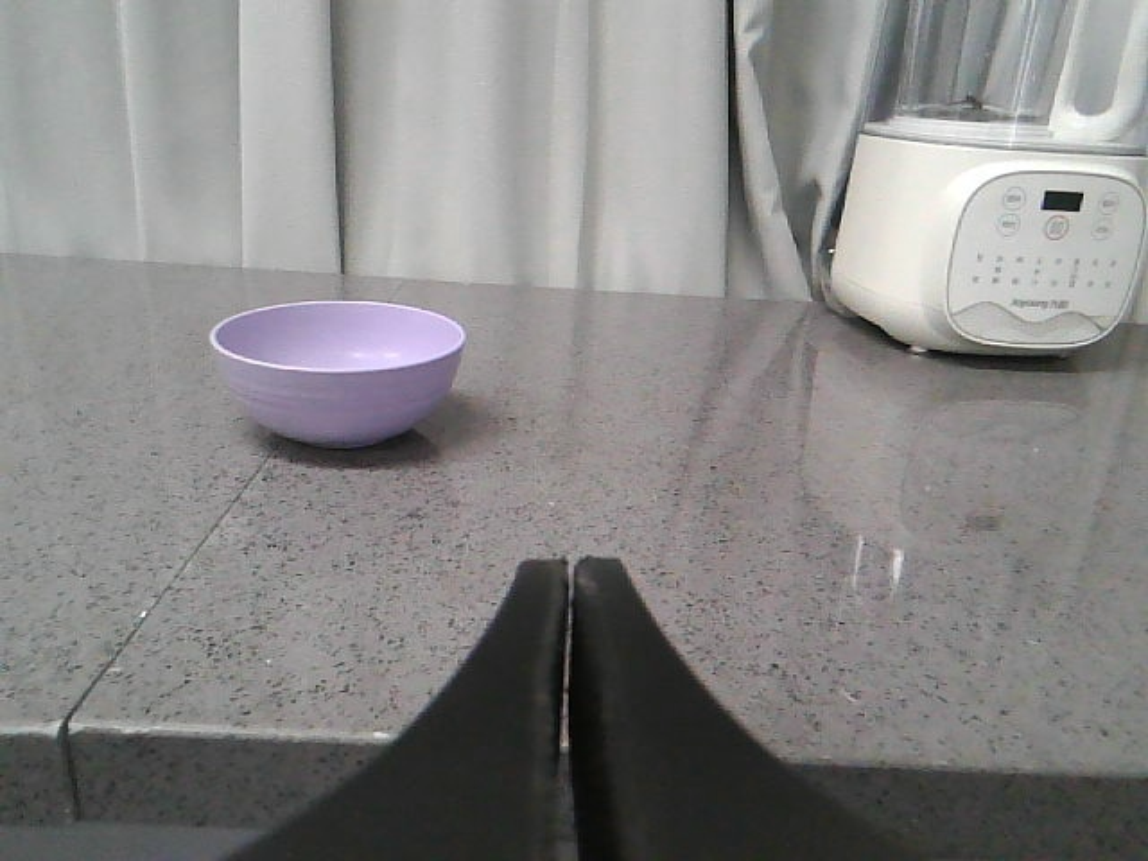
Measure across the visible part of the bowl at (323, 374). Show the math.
Physical span: about 11.5 cm
Edges: (223, 374), (454, 374)
Apparent span = 454 - 223 = 231 px
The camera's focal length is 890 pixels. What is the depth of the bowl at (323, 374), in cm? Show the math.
Distance from the camera = focal length * physical span / apparent span = 890 * 11.5 / 231 = 44.3 cm
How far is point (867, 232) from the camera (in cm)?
74.9
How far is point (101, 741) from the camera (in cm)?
27.9
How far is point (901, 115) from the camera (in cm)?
77.2
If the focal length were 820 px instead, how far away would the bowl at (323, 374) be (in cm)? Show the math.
Distance from the camera = focal length * physical span / apparent span = 820 * 11.5 / 231 = 40.8 cm
